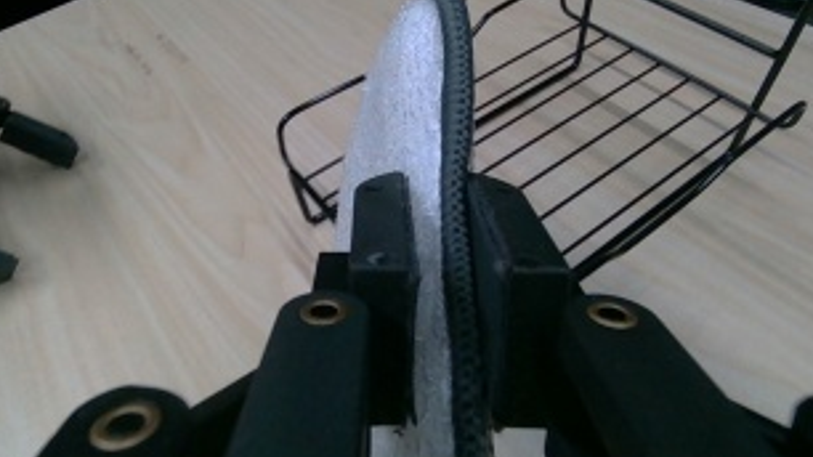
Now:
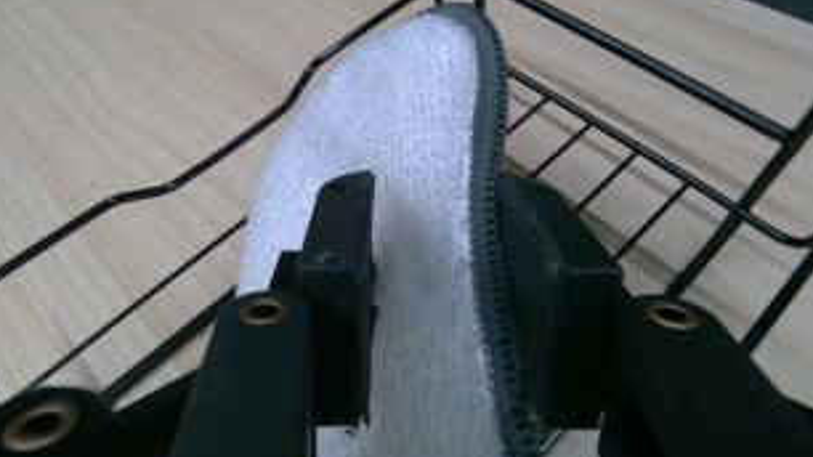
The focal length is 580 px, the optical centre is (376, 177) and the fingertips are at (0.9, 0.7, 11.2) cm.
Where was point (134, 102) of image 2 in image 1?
[337, 52]
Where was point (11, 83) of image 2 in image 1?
[250, 37]
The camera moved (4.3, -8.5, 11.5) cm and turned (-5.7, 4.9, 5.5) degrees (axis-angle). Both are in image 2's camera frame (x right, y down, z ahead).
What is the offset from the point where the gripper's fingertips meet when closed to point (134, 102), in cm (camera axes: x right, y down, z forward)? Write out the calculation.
Match in image 1: (337, 52)
Lens distortion: small
With the camera's turn undone = (337, 52) rotated by (5.7, -4.9, -5.5) degrees = (270, -5)
Shift in x = 270 - 134 = 136 px
Pixels from centre = 270 - 376 = -106 px
Depth = (focal length * move right - pixels from centre * move ahead) / shift = (580 * 4.3 - (-106) * 11.5) / 136 = (2494 - (-1219)) / 136 = 3713 / 136 = 27.3 cm
Right of the camera = (x - centre x) * depth / focal length = (134 - 376) * 27.3 / 580 = -11.4 cm
Down from the camera = (y - centre y) * depth / focal length = (102 - 177) * 27.3 / 580 = -3.5 cm
From the fingertips = (right, down, depth) - fingertips = (-11.4, -3.5, 27.3) - (0.9, 0.7, 11.2) = (-12.3, -4.2, 16.1) cm
Is that point where the fingertips would close? no
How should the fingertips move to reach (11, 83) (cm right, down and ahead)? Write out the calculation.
Match in image 1: (250, 37)
Lens distortion: small
With the camera's turn undone = (250, 37) rotated by (5.7, -4.9, -5.5) degrees = (176, -14)
Shift in x = 176 - 11 = 165 px
Pixels from centre = 176 - 376 = -200 px
Depth = (focal length * move right - pixels from centre * move ahead) / shift = (580 * 4.3 - (-200) * 11.5) / 165 = (2494 - (-2300)) / 165 = 4794 / 165 = 29.1 cm
Right of the camera: about -18.5 cm
Down from the camera: about -4.7 cm
From the fingertips = (right, down, depth) - fingertips = (-18.5, -4.7, 29.1) - (0.9, 0.7, 11.2) = (-19.4, -5.4, 17.9) cm
Is that point where the fingertips would close? no
